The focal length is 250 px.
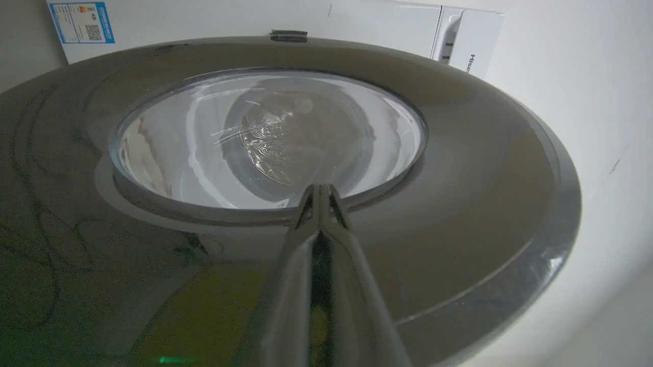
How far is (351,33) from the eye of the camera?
0.462 metres

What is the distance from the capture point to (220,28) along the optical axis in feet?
1.510

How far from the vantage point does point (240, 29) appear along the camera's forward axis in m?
0.460
